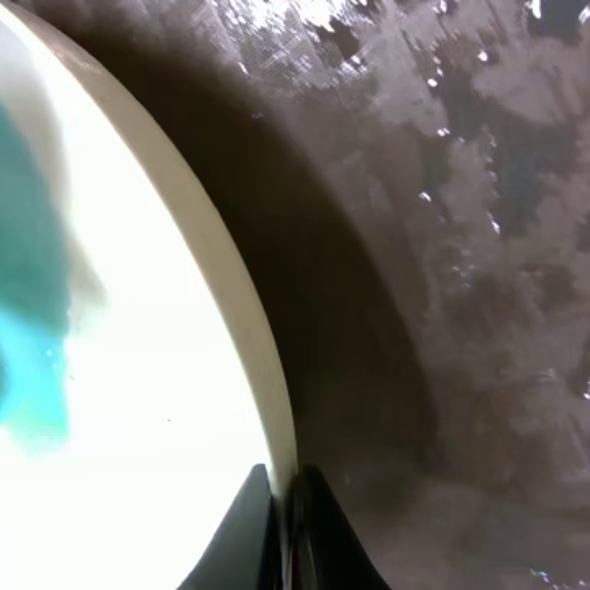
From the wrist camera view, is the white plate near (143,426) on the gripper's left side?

Yes.

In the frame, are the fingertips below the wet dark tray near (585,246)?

Yes.

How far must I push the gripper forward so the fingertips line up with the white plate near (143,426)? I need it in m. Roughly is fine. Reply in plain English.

Counting only the direction the gripper points, the white plate near (143,426) is ahead of the jaw tips by 0.03 m.

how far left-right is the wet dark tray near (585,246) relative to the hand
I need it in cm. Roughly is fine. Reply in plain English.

The left-right offset of the wet dark tray near (585,246) with respect to the end effector is 4 cm to the right.

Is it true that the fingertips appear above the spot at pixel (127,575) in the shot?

Yes.

